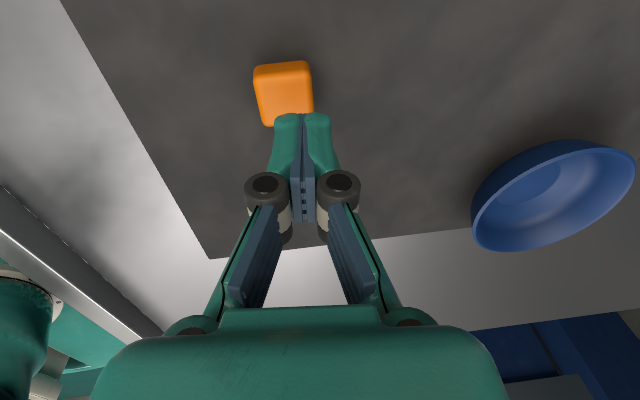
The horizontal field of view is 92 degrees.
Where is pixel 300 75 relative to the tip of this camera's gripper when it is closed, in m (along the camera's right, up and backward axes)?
(-0.003, 0.041, -0.018)

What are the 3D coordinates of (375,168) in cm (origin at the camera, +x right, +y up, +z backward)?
(4.1, 2.3, -22.6)

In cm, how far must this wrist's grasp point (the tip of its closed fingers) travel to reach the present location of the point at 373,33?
7.8

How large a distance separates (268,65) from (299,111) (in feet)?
0.09

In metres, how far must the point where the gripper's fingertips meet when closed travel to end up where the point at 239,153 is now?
0.08

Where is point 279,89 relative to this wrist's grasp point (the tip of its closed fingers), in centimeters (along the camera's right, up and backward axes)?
(-1.3, 3.6, -2.1)

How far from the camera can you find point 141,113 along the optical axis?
176 mm

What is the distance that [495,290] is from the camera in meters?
0.42

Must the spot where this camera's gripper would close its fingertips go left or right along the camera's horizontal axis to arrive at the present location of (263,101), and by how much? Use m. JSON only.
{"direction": "left", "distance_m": 0.022}

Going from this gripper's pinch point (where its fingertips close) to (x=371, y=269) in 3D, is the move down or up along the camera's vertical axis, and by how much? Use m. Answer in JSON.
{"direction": "down", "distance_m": 0.038}

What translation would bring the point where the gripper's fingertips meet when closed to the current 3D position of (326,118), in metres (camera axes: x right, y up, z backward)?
(0.010, 0.014, 0.004)

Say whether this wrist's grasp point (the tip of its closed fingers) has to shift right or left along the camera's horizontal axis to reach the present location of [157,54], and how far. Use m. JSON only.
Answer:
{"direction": "left", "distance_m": 0.075}

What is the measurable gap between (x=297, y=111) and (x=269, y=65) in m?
0.03

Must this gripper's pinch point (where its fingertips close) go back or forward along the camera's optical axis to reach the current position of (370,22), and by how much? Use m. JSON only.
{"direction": "forward", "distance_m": 0.020}

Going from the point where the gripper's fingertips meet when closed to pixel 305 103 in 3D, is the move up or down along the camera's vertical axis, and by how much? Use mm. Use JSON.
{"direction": "up", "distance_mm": 31}

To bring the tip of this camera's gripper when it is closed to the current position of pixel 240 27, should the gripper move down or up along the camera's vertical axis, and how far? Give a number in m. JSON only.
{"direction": "up", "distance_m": 0.064}

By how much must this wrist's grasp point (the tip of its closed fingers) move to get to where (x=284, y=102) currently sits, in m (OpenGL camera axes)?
(-0.012, 0.031, -0.027)

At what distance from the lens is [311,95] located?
16.2 centimetres

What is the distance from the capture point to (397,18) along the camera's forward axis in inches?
6.09

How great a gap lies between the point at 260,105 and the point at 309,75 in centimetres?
3.0
